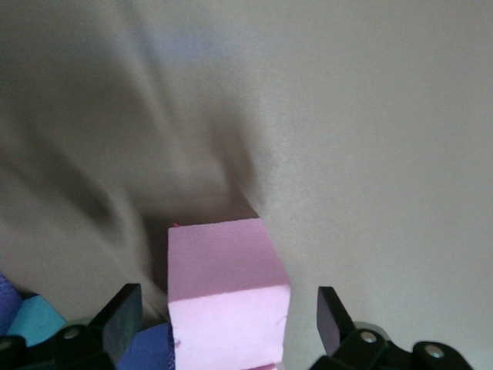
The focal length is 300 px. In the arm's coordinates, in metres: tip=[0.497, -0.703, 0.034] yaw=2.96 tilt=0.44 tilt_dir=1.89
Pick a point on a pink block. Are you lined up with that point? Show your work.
Pink block: at (228, 281)
Going straight down, the gripper lands at: (230, 301)
Gap right in the image ≈ -0.002 m
Gap up in the image ≈ 0.029 m
Image right, in the arm's axes = (cos(yaw), sin(yaw)) = (cos(2.96), sin(2.96)) = (-0.984, 0.181)
Image up, in the arm's axes = (-sin(yaw), cos(yaw)) = (-0.181, -0.984)
Move = gap right × image right + gap up × image up = -0.002 × (-0.984, 0.181) + 0.029 × (-0.181, -0.984) = (-0.003, -0.029) m
Goal = tip + move = (0.497, -0.703) + (-0.003, -0.029) = (0.494, -0.732) m
Distance to move = √((-0.003)² + (-0.029)²) = 0.029 m
Lined up (within 0.02 m)? 0.029 ≥ 0.02, so no
